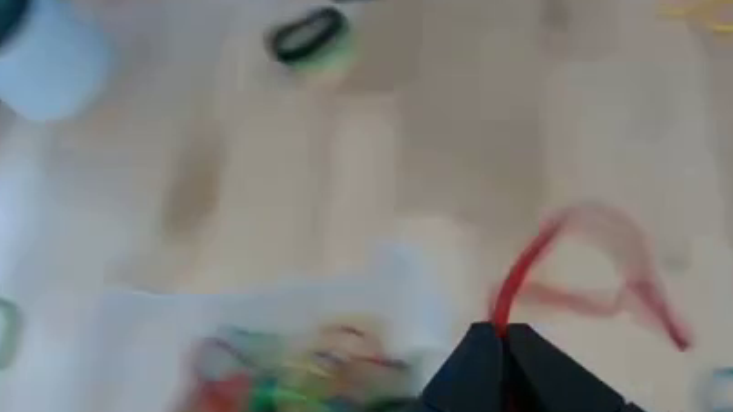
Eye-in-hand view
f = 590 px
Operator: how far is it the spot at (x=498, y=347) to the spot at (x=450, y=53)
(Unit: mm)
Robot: 347
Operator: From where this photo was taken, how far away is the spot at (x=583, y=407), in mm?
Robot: 68
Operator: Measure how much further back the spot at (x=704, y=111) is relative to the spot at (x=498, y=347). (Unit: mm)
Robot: 228
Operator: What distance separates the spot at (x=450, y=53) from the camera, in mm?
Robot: 410
